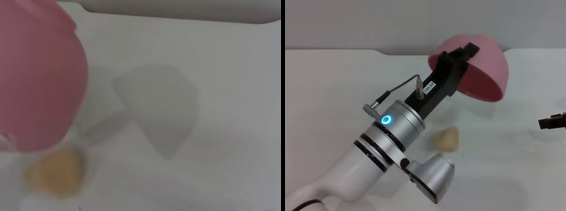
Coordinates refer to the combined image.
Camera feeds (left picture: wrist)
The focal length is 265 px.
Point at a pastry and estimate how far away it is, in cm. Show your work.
Position in the image: (56, 171)
Opposite edges: (56, 151), (56, 196)
Apparent size = 196 − 151 = 45 px
True size ≈ 5.8 cm
Distance = focal length × true size ÷ apparent size = 265 × 5.8 ÷ 45 = 34.2 cm
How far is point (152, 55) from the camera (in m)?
0.388
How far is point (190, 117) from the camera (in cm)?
31.6
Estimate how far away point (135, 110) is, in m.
0.347
